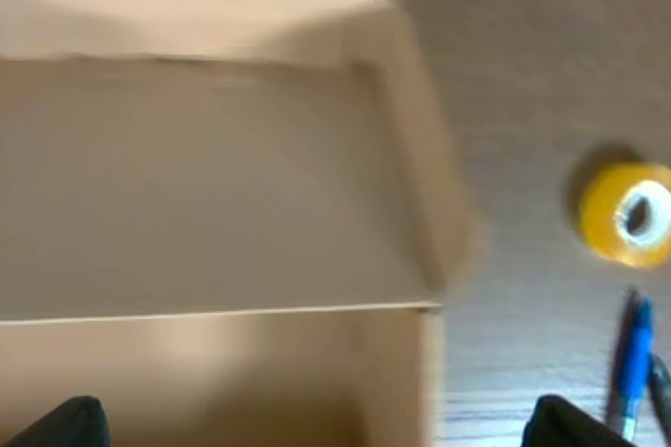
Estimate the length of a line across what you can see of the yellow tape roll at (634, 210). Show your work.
Physical size: about 5.7 cm
Edges: (635, 163), (635, 266)
Size in the image = 266 - 163 = 103 px
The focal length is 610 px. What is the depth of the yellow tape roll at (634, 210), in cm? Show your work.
Distance from the camera = focal length * physical size / size in the image = 610 * 5.7 / 103 = 33.8 cm
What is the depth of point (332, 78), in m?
0.302
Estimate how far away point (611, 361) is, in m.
0.355
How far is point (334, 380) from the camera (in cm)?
32.4
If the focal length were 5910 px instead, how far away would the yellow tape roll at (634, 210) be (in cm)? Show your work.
Distance from the camera = focal length * physical size / size in the image = 5910 * 5.7 / 103 = 327.1 cm
